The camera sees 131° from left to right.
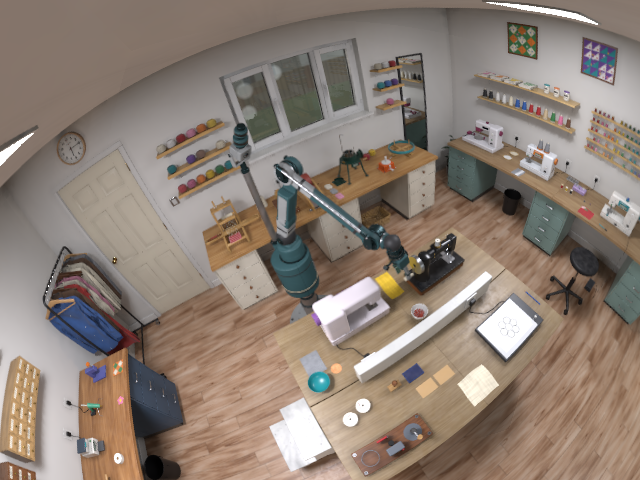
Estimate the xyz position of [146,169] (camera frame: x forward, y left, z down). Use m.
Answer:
(2.175, 1.596, -0.648)

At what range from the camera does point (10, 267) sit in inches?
50.54

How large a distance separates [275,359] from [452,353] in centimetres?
166.7

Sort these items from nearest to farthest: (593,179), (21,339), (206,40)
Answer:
(206,40) → (21,339) → (593,179)

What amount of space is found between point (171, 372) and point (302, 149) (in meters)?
2.788

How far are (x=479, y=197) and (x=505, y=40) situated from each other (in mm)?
2100

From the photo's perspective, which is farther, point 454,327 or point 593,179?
point 593,179

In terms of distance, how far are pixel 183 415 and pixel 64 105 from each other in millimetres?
2682

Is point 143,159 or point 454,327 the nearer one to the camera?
point 454,327

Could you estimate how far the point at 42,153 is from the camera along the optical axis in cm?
152.5

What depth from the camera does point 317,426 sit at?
149.1cm

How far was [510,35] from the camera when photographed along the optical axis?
1.960 metres

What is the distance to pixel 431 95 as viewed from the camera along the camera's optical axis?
3.155 metres

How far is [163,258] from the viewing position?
2.747 meters

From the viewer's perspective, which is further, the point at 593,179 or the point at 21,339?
the point at 593,179

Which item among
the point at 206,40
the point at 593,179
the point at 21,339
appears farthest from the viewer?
the point at 593,179

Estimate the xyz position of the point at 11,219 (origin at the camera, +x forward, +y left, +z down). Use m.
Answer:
(1.427, 2.838, -0.189)

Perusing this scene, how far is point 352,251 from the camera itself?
3206mm

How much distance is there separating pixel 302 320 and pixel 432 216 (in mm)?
2370

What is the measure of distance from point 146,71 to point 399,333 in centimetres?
215.7

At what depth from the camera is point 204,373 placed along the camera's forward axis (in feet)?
7.963

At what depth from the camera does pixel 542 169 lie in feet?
7.307

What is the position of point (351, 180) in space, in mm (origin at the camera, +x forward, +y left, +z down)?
(2852, -328, -619)
